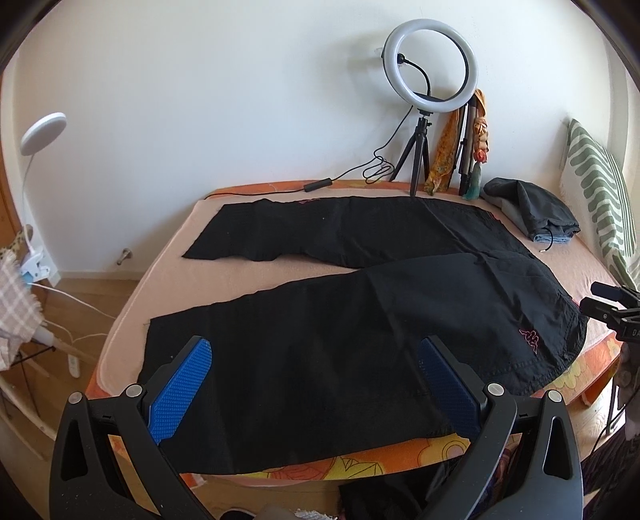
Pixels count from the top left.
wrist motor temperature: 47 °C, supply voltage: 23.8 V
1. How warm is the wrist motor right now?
47 °C
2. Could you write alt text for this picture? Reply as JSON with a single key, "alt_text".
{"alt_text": "Black pants laid out on a covered table in front of a white wall, with a ring light on a tripod behind and two gripper fingers in the foreground."}
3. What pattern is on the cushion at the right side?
Green and white leafy stripes
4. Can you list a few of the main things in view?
Black pants, ring light, tripod, lamp, striped cushion, gripper
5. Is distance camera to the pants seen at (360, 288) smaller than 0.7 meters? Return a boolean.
true
